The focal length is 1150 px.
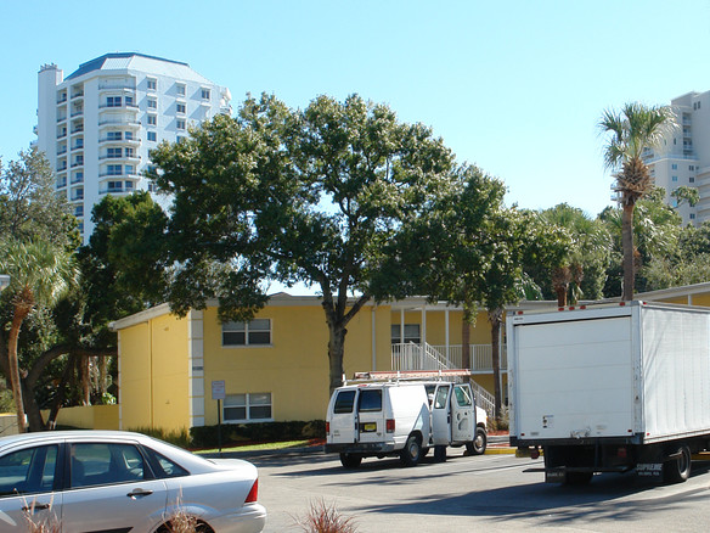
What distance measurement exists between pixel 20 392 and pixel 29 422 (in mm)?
10687

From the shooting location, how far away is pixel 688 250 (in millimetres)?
77089

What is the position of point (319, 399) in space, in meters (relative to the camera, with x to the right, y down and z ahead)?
(-1.08, 4.10, 35.86)

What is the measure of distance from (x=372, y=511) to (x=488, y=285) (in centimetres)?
1717

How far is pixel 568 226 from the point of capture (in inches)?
1408

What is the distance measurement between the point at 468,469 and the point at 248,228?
12626 mm

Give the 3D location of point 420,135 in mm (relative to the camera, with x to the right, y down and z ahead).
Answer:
(1852, -3700, 32636)

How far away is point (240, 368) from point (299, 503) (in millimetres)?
18851

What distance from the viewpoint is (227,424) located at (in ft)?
112

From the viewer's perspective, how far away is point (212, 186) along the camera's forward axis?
30.7 metres

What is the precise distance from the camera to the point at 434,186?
3191cm

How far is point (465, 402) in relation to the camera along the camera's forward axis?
2546cm

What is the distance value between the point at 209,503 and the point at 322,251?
2149 centimetres

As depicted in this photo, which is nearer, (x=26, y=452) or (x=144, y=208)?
(x=26, y=452)

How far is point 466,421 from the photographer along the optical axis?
25.2 m

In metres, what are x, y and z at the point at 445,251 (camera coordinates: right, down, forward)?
(2.43, -0.41, 30.71)

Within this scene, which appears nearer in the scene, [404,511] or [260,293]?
[404,511]

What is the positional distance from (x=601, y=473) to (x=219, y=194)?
622 inches

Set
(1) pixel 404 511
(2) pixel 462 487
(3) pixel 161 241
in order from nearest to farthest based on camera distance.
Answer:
(1) pixel 404 511 < (2) pixel 462 487 < (3) pixel 161 241

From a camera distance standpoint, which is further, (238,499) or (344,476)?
(344,476)

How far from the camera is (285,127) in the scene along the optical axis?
106 feet

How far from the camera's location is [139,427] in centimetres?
4039

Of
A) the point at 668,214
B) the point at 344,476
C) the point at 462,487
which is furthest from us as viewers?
the point at 668,214
